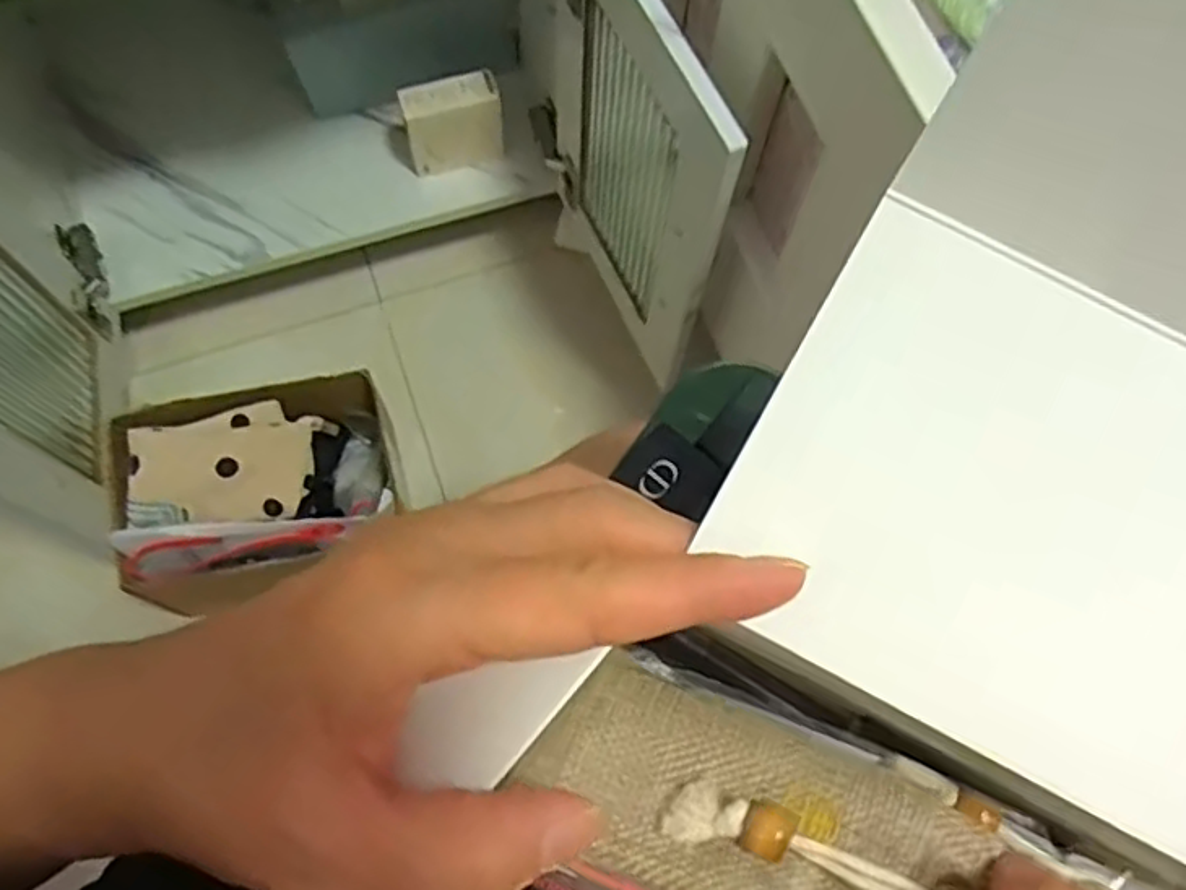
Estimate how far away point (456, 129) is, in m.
0.78
